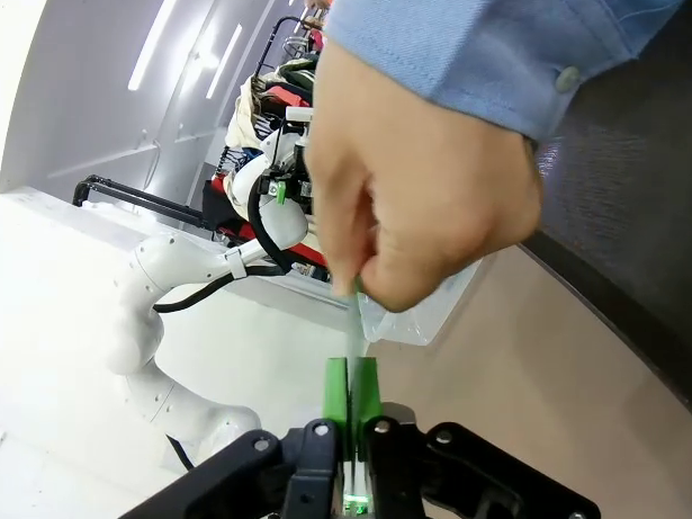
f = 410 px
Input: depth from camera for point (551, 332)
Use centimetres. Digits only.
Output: 38.5
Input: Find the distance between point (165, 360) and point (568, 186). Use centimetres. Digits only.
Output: 201.1
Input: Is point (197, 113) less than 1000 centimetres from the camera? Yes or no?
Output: yes
